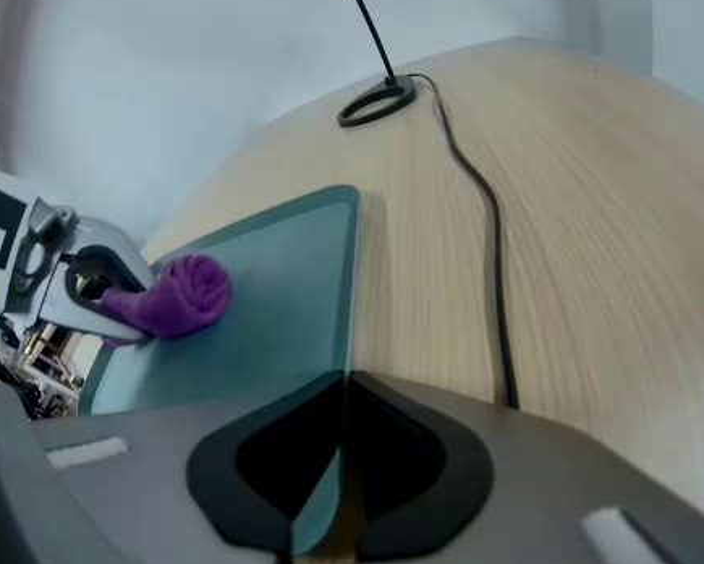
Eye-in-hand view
In terms of distance to the camera, between pixel x=139, y=383 and pixel x=293, y=104 the larger belongs to pixel x=293, y=104.
Pixel x=415, y=422 appears at a camera distance of 0.069 m.
Along the camera's viewing axis, pixel x=428, y=57 is 0.536 m out.
Pixel x=227, y=123 lies at roughly 0.813 m from the camera.
Measured in 3D, the distance from pixel x=423, y=115 to pixel x=139, y=383 is 0.411 m.
The direct distance between pixel x=489, y=179 and pixel x=415, y=422 works out to 0.151 m.
The depth of pixel x=423, y=115 is 0.256 m.
